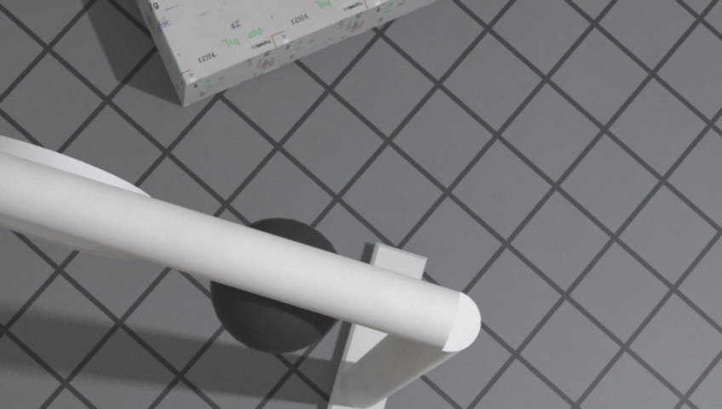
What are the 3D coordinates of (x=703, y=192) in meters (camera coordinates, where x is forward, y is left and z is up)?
(1.212, -0.199, 0.007)

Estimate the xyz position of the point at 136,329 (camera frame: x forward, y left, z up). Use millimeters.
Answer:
(1164, 125, -69)

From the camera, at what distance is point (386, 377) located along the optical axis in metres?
0.987

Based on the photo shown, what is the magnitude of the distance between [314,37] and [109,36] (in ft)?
0.397

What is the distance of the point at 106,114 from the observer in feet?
3.877

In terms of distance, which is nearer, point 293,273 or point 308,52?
point 293,273

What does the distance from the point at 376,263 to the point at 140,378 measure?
14.6cm

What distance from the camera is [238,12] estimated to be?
1140 millimetres

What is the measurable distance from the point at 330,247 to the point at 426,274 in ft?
1.065

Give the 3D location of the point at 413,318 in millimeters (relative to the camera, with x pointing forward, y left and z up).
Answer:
(827, -21, -45)

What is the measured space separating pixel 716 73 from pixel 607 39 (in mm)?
67

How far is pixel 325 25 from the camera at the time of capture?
3.754 feet

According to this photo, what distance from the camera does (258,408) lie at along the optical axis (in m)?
1.164

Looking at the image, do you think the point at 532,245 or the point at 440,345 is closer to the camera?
the point at 440,345

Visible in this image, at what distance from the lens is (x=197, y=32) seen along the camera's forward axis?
113.6 cm

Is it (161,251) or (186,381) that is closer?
(161,251)

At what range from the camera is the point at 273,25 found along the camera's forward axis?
1141mm

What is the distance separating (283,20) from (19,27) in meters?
0.157

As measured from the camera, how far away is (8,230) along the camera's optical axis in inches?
45.86

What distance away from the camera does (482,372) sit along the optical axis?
118.0 centimetres

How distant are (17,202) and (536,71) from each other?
1.529 ft
